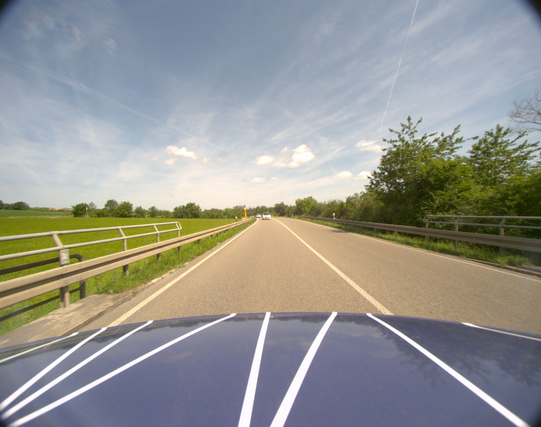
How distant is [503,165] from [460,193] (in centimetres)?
604

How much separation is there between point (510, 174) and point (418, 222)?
22.1 feet

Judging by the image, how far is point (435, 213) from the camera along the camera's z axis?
10240mm

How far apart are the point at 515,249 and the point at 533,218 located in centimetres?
377

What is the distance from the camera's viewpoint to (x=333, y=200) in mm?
35488

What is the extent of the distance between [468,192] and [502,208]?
2.04 metres

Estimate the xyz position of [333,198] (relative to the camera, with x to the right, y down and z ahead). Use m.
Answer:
(11.26, -2.66, 35.52)

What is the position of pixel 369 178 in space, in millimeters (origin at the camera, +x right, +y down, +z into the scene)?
(8121, -2838, 16225)

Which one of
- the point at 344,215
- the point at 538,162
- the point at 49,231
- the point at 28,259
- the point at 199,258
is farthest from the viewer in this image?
the point at 49,231

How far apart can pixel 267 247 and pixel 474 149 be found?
15.0 metres

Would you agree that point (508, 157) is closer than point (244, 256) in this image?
No

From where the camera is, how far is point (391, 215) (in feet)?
43.0

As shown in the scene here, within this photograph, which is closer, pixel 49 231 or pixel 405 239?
pixel 405 239

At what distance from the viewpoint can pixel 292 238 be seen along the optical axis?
40.2ft

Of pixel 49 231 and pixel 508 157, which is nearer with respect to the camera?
pixel 508 157

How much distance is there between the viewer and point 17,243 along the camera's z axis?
18698 millimetres

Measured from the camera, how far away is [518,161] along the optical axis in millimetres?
11492

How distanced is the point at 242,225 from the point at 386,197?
14249 millimetres

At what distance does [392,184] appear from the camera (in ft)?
47.5

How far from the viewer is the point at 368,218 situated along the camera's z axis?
18074 millimetres

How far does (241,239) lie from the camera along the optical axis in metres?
12.7

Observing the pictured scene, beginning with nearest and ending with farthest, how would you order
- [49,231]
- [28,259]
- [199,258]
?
[199,258]
[28,259]
[49,231]

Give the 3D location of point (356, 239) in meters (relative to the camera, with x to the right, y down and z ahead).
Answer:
(4.97, 1.52, 11.37)
